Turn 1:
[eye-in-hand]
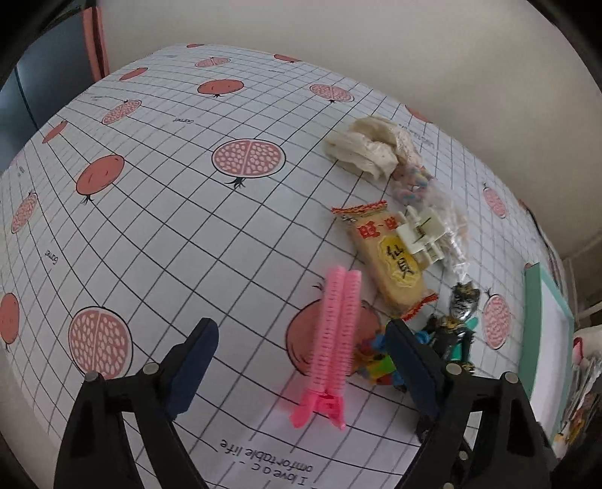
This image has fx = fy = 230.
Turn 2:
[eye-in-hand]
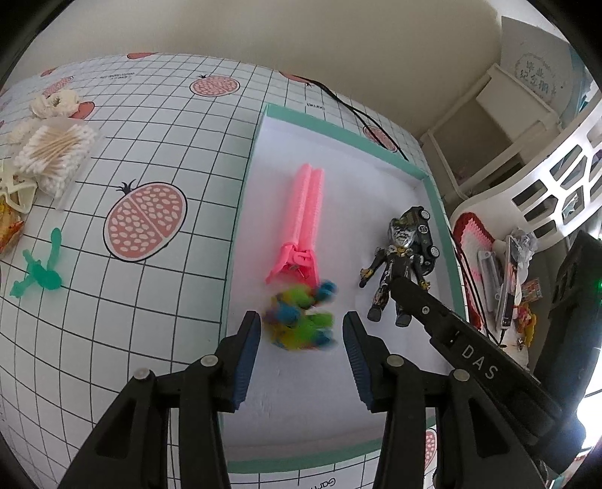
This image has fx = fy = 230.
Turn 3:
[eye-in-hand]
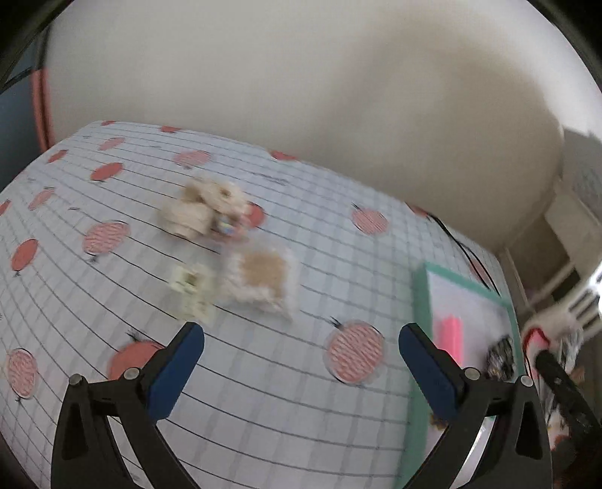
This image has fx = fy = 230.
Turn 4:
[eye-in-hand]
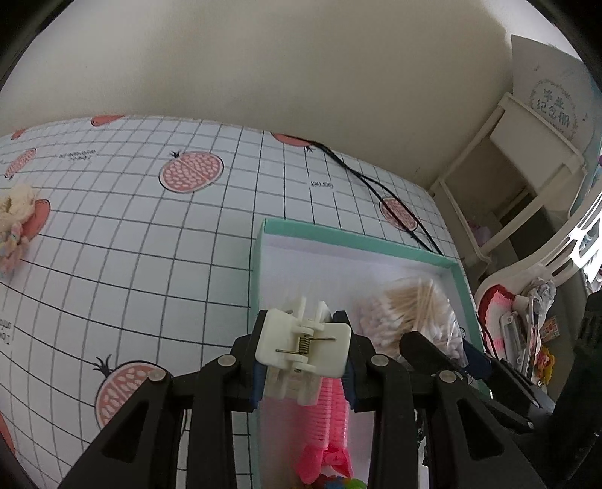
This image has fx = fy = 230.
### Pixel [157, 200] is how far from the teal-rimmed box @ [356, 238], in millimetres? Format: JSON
{"answer_mm": 176}

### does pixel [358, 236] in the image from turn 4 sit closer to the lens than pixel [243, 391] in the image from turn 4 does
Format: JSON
{"answer": false}

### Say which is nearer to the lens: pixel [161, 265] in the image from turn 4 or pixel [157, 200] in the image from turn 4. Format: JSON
{"answer": "pixel [161, 265] in the image from turn 4"}

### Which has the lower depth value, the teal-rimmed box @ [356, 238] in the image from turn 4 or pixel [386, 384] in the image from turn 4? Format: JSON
{"answer": "pixel [386, 384] in the image from turn 4"}

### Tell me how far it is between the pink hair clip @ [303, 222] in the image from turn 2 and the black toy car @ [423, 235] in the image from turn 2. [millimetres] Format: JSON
{"answer_mm": 128}

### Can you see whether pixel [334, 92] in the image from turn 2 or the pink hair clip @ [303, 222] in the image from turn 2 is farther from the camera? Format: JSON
{"answer": "pixel [334, 92] in the image from turn 2"}

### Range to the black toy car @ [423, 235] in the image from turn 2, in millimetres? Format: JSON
{"answer_mm": 204}

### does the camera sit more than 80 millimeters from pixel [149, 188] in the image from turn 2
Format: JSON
{"answer": true}

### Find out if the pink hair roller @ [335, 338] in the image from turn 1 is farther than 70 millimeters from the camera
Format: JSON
{"answer": true}

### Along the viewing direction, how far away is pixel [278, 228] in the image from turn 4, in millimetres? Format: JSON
{"answer_mm": 167}

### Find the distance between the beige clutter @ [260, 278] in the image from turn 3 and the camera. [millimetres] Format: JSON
{"answer_mm": 200}

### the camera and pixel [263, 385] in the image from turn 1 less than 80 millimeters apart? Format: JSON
{"answer": false}

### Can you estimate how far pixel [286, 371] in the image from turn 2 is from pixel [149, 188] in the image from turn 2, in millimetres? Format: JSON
{"answer_mm": 169}

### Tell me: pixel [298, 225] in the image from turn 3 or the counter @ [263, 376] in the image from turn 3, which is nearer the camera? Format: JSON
{"answer": "counter @ [263, 376] in the image from turn 3"}

